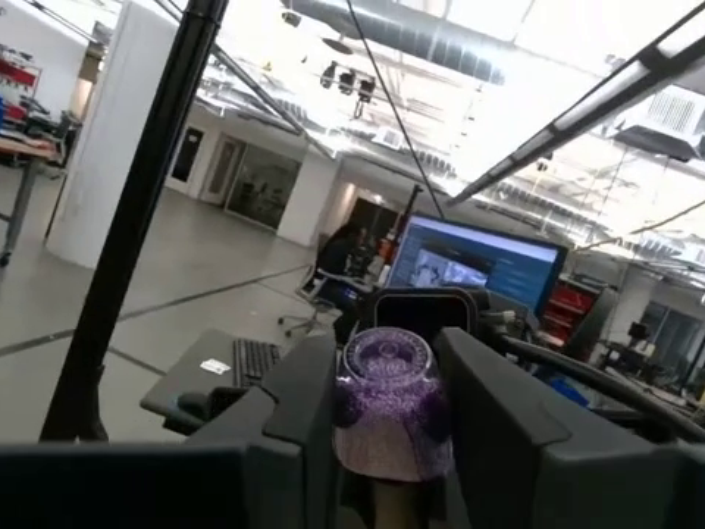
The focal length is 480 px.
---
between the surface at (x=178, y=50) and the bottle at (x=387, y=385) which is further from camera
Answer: The surface at (x=178, y=50)
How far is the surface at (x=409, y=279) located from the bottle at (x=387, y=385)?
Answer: 1.28 m
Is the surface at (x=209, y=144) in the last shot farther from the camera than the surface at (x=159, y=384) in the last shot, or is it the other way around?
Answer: The surface at (x=209, y=144) in the last shot
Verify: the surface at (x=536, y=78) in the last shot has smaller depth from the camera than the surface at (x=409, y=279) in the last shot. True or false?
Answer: False
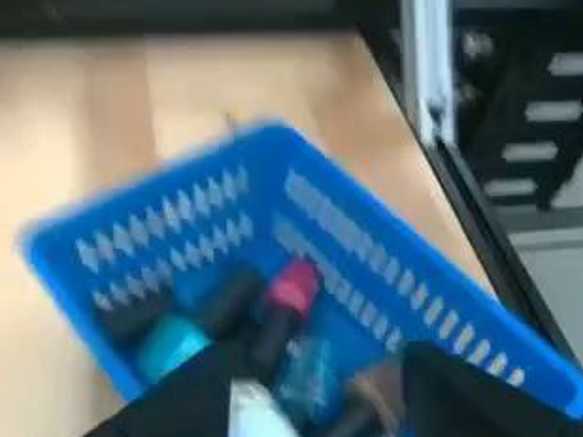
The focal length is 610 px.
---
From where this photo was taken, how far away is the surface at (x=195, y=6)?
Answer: 0.38 m
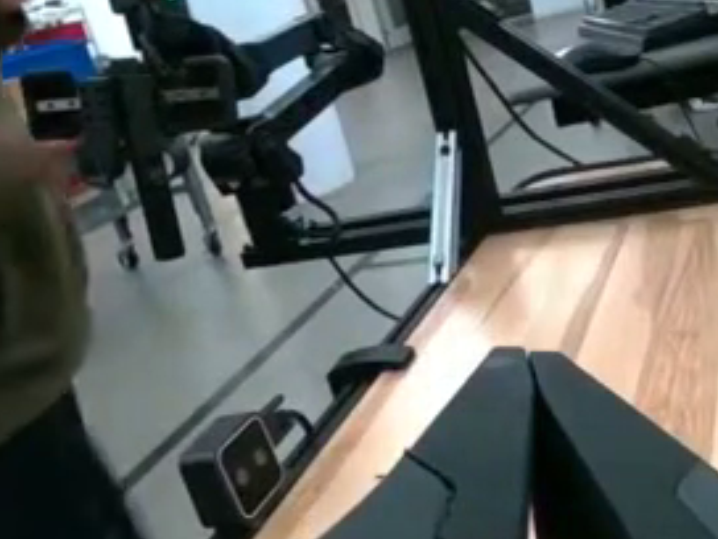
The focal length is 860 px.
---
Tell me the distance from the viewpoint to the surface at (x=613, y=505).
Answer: 0.07 m
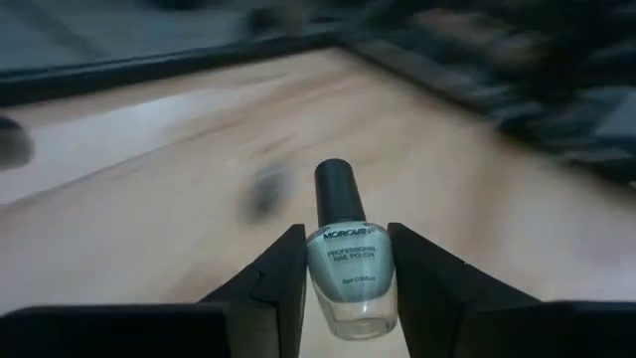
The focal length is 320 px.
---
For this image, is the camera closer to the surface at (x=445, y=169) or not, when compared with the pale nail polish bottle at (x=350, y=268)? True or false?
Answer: False
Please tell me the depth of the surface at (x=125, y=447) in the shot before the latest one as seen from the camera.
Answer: 2.57 m
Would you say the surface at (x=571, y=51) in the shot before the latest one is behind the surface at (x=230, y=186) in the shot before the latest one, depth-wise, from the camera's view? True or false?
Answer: True
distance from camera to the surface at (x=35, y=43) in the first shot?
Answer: 4.77 m
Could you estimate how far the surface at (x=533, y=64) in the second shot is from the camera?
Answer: 0.46 m
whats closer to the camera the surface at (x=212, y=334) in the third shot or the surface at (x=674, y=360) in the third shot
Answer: The surface at (x=674, y=360) in the third shot
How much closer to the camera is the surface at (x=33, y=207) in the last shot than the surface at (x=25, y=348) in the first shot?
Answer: 2.45 m
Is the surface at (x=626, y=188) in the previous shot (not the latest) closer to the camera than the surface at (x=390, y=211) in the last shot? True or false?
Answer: False
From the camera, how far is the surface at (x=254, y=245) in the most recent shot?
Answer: 0.21 m
